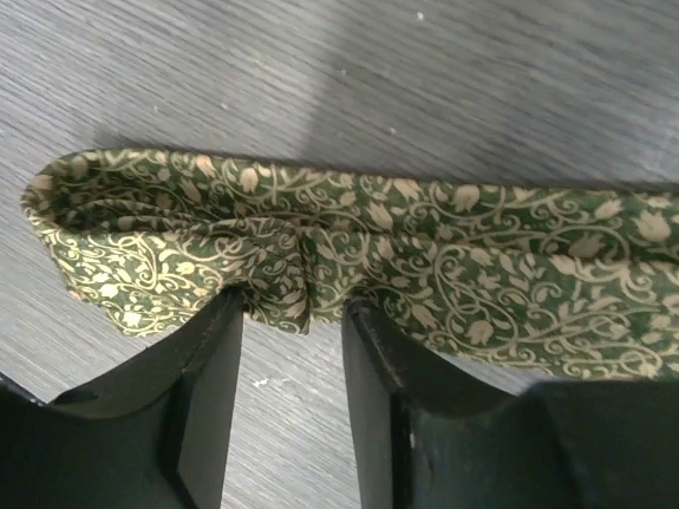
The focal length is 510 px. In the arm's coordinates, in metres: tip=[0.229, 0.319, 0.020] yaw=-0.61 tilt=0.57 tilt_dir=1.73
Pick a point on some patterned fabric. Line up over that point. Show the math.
Patterned fabric: pixel (582, 285)
Where the gripper would land: (289, 300)
Offset right in the picture ≈ 0.071 m
Offset up in the picture ≈ 0.025 m
Picture right, in the arm's axes = (cos(yaw), sin(yaw)) = (cos(-0.61), sin(-0.61)) = (0.820, -0.573)
Picture up, in the arm's axes = (-sin(yaw), cos(yaw)) = (0.573, 0.820)
Move = offset right × picture right + offset up × picture up = 0.071 × (0.820, -0.573) + 0.025 × (0.573, 0.820) = (0.073, -0.020) m
New position = tip + move = (0.229, 0.319) + (0.073, -0.020) = (0.302, 0.299) m
Length of the move = √(0.073² + (-0.020)²) = 0.076 m
Lined up before the move (within 0.02 m)? 0.076 ≥ 0.02, so no
